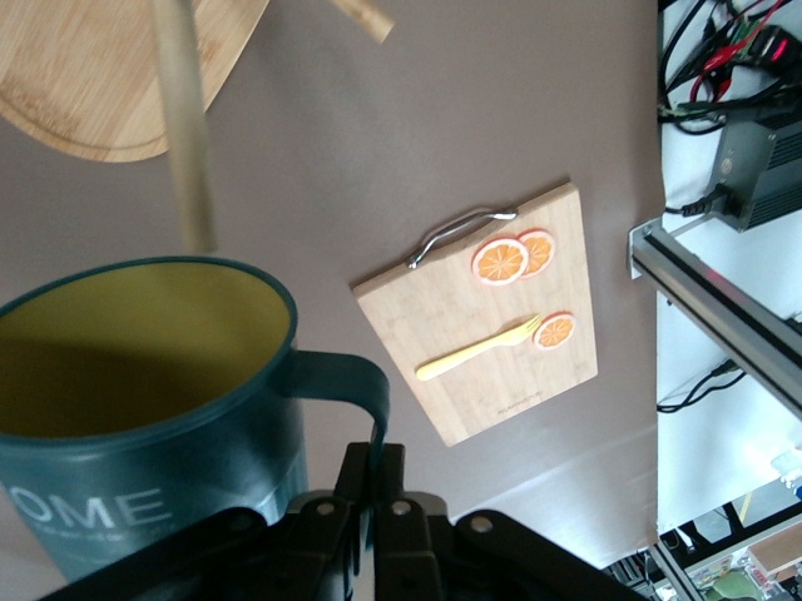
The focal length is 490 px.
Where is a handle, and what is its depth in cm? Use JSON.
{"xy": [435, 368], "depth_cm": 56.1}
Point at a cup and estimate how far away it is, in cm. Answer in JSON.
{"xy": [154, 374], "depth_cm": 18.3}
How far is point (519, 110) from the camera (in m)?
0.409
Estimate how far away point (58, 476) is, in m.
0.108
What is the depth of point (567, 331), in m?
0.595
